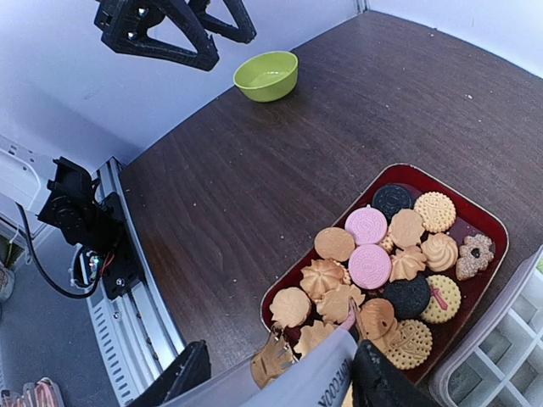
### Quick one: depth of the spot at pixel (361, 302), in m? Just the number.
0.248

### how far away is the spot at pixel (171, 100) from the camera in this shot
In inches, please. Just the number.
21.4

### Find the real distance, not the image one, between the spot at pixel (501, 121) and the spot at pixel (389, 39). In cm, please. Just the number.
29.2

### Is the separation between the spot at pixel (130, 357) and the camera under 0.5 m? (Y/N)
Y

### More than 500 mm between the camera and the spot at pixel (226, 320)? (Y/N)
N

